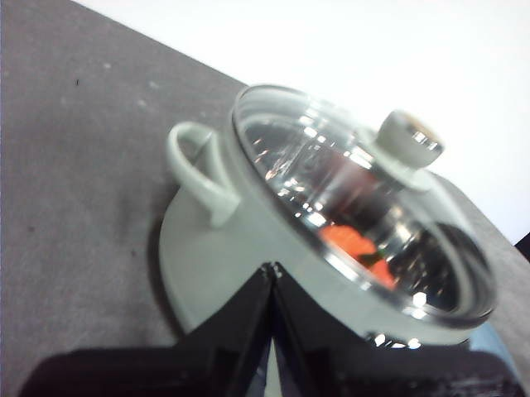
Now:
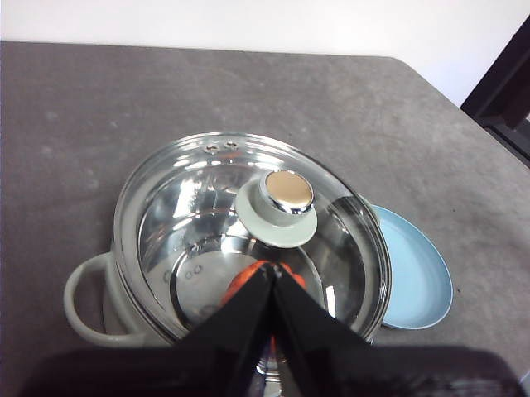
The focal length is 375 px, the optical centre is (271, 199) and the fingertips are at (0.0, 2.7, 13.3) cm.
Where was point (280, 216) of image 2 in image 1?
[410, 145]
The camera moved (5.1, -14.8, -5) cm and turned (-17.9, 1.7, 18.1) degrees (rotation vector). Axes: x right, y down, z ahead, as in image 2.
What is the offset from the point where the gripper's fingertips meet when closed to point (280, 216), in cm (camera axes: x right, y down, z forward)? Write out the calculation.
Same point in image 1: (410, 145)
Lens distortion: small
With the camera's turn undone = (410, 145) rotated by (17.9, -1.7, -18.1) degrees = (368, -27)
Shift in y = -27 - 216 = -243 px
Pixels from centre = -27 - 199 = -226 px
Depth = (focal length × move down - pixels from centre × move ahead) / shift = (375 × (-14.8) - (-226) × (-5)) / (-243) = (-5550 - 1130) / (-243) = -6680 / (-243) = 27.5 cm
Right of the camera = (x - centre x) × depth / focal length = (280 - 271) × 27.5 / 375 = 0.7 cm
Down from the camera = (y - centre y) × depth / focal length = (216 - 199) × 27.5 / 375 = 1.2 cm
From the fingertips = (right, down, depth) - fingertips = (0.7, 1.2, 27.5) - (0.0, 2.7, 13.3) = (0.7, -1.5, 14.2) cm
Between the fingers? no
